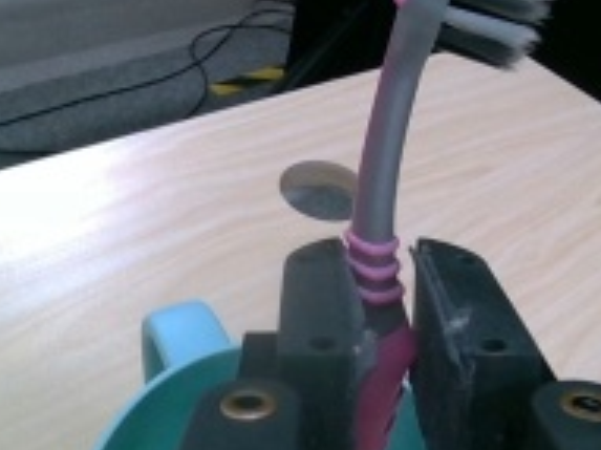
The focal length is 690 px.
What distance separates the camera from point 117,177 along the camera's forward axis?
13.62 inches

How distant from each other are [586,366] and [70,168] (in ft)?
0.868

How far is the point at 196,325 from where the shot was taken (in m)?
0.170

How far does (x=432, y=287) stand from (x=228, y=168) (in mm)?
280

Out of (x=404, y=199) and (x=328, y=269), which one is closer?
(x=328, y=269)

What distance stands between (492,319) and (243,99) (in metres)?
1.622

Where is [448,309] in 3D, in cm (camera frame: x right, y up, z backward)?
(1.9, -1.1, -8.8)

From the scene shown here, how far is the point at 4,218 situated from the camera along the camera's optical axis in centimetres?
31.2

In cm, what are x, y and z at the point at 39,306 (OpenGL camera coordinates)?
(-10.6, -3.4, -27.9)

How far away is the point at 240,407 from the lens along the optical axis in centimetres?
7.2

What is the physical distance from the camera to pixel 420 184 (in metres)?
0.383

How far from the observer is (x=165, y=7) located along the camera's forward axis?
191.7 centimetres

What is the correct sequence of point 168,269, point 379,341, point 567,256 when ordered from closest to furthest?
point 379,341, point 168,269, point 567,256

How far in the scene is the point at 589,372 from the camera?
0.984 feet

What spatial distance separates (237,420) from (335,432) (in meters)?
0.015

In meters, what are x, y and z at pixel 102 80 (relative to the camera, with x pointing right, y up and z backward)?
(-0.462, 0.337, -1.621)

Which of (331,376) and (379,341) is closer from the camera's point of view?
(331,376)

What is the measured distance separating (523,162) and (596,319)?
12.5cm

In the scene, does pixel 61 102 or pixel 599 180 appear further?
pixel 61 102

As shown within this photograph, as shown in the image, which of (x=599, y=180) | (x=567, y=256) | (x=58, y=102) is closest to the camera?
(x=567, y=256)

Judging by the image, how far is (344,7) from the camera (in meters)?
1.503

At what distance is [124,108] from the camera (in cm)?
155.8

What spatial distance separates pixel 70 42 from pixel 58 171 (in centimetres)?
149.5
